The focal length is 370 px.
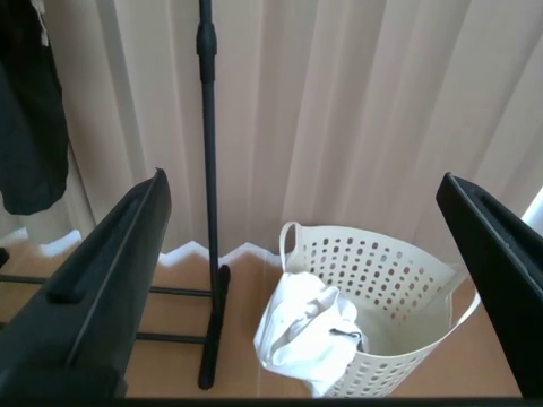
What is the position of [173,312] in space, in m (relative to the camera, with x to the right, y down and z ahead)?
(-0.302, 0.338, 1.131)

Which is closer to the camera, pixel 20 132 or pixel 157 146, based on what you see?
pixel 20 132

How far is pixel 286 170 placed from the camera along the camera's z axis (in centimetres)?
109.0

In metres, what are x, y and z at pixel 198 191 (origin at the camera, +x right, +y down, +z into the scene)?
(-0.237, -0.038, 1.196)

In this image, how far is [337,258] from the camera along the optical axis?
1.060 m

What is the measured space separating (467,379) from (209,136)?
0.989 metres

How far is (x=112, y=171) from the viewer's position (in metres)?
1.121

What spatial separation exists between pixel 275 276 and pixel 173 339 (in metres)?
0.402

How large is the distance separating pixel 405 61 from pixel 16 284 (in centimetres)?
132.6

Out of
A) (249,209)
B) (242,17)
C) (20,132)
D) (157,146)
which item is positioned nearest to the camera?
(20,132)

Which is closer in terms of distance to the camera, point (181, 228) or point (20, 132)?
point (20, 132)

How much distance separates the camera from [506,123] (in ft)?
3.256

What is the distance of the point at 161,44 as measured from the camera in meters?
0.897

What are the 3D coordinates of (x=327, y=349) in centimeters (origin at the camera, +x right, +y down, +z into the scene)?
(11.2, 29.3, 72.4)

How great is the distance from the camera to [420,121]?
992mm

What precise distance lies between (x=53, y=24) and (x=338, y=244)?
2.925 ft

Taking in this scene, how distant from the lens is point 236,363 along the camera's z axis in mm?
1019

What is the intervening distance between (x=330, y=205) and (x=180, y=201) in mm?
492

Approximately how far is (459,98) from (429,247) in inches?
22.57

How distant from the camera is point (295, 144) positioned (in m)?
1.026

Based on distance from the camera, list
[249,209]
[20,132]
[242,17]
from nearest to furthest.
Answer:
[20,132], [242,17], [249,209]

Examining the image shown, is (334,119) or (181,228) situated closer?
(334,119)

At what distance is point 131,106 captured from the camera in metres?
0.975
